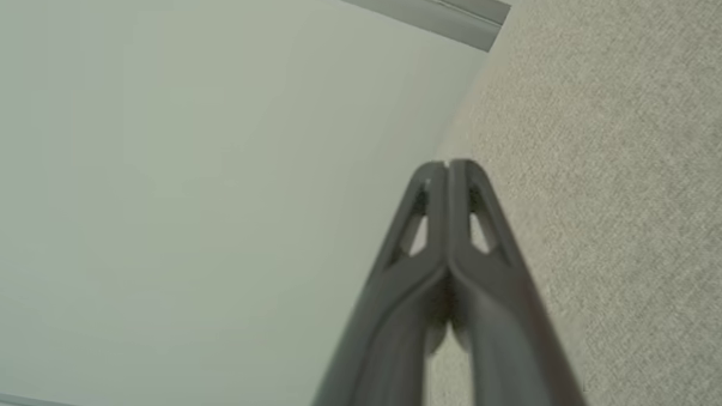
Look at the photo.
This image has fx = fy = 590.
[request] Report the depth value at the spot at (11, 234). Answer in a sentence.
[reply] The picture puts the spot at (11, 234) at a depth of 99.4 cm.
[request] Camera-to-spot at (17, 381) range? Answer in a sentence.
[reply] The spot at (17, 381) lies at roughly 121.8 cm from the camera.
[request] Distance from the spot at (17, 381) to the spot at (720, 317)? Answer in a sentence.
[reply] Between the spot at (720, 317) and the spot at (17, 381), the distance is 131.6 cm.
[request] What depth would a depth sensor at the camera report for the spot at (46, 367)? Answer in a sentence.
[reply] The distance from the camera to the spot at (46, 367) is 119.5 cm.
